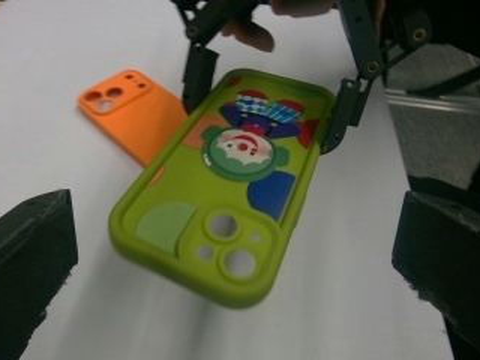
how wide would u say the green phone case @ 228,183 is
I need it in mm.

74 mm

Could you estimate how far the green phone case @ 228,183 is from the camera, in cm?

15.7 cm

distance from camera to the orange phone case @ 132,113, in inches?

11.9 in

